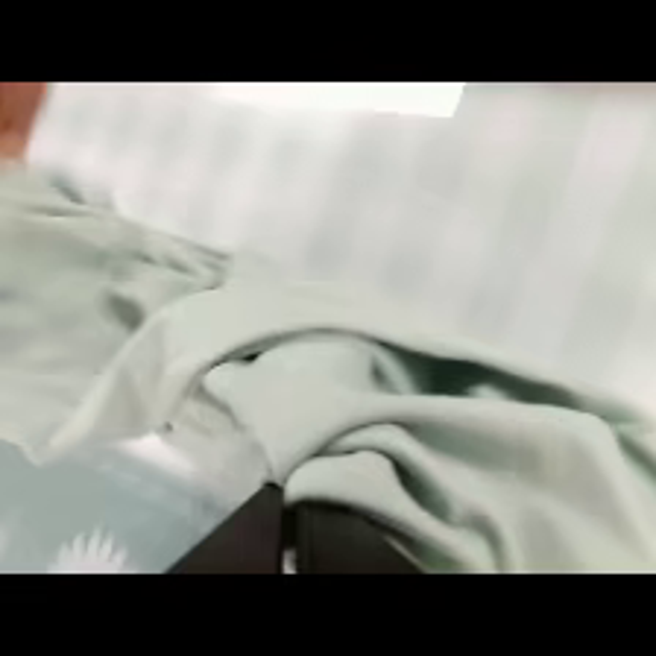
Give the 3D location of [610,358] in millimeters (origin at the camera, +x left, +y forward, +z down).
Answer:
(-213, 441, -4)

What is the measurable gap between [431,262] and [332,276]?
0.258ft

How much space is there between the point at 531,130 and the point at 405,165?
0.308 ft

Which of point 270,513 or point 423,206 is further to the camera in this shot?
point 423,206

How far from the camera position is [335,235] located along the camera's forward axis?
54.0cm

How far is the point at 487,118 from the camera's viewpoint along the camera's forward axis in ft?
1.662

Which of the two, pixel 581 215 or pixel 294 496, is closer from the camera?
pixel 294 496

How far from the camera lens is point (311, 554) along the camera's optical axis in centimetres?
14.9

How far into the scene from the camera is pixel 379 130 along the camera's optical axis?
0.539 m

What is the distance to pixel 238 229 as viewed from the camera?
56.0 centimetres

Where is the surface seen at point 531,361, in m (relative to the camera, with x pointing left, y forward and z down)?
(-0.168, 0.456, -0.002)

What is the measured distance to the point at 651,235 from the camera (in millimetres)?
435

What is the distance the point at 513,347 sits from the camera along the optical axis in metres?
0.469

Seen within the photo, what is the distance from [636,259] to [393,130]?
0.209 meters

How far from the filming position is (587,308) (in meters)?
0.453

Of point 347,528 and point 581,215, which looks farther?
point 581,215

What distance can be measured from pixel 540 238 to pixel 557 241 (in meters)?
0.012

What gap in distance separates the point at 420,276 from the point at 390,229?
0.166ft

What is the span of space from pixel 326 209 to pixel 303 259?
0.045 metres

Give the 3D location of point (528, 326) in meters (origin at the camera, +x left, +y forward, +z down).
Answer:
(-0.170, 0.469, -0.027)

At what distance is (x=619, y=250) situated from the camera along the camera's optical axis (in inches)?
17.52
